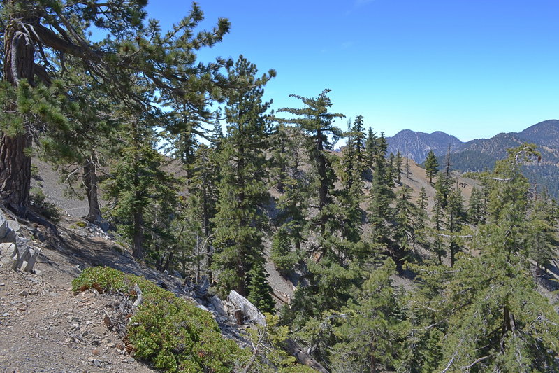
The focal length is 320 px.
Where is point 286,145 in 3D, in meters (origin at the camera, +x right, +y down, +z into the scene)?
(0.38, -2.12, 16.23)

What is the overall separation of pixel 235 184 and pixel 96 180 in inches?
335

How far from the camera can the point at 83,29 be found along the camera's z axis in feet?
34.4

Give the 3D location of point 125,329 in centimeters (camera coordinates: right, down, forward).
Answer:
(-313, 291, 641)

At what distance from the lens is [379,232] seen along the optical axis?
44.7 meters

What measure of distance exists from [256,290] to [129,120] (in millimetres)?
13625

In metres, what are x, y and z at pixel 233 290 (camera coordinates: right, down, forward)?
(-2.28, 5.19, 15.71)

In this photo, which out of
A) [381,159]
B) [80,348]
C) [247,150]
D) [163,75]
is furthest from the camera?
[381,159]

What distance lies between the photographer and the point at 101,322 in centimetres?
643

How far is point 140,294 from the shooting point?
7.15 meters

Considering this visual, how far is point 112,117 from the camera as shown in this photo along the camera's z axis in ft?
33.2

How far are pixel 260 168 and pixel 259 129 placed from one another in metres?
1.94

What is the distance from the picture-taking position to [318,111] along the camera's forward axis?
1422cm

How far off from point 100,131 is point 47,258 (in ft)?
11.8

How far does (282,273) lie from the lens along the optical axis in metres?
33.5

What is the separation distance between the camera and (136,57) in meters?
8.06

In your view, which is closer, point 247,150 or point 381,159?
point 247,150

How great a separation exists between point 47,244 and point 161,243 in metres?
8.46

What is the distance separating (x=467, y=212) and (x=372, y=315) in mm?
56660

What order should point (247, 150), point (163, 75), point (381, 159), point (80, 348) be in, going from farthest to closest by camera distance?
point (381, 159)
point (247, 150)
point (163, 75)
point (80, 348)

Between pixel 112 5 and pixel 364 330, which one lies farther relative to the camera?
pixel 364 330

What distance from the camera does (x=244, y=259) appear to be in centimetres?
1603

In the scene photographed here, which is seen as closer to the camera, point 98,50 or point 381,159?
point 98,50
